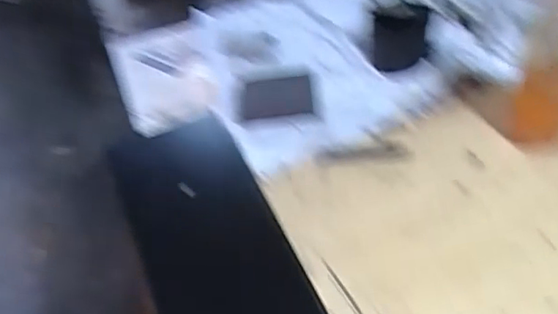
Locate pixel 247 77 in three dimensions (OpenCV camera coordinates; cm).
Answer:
(-4.3, -10.8, 77.2)

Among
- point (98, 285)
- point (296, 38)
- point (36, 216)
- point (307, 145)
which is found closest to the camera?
point (307, 145)

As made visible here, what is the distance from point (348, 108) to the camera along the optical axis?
72.0 centimetres

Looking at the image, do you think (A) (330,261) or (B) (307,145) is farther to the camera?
(B) (307,145)

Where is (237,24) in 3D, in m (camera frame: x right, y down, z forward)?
(-0.066, -0.211, 0.911)

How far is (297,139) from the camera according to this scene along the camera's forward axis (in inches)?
27.38

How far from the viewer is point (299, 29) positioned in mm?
873

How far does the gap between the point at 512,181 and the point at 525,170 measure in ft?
0.08

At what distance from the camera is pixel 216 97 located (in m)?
0.75

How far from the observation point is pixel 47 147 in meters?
2.07

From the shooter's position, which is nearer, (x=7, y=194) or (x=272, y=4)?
(x=272, y=4)

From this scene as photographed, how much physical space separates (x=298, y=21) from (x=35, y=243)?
48.08 inches

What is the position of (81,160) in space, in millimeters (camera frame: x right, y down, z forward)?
(-682, 11, 1967)

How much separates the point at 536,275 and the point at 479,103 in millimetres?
243

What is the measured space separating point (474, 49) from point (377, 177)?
25.9 centimetres

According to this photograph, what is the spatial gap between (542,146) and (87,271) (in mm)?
1337

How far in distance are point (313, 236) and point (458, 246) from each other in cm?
14.0

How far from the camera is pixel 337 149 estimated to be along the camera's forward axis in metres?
0.65

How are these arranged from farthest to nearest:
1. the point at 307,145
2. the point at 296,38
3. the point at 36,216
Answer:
the point at 36,216
the point at 296,38
the point at 307,145

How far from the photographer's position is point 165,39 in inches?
33.49

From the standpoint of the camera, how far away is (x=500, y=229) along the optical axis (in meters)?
0.55

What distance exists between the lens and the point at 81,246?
1.66 meters

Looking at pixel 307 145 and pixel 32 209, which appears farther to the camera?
pixel 32 209
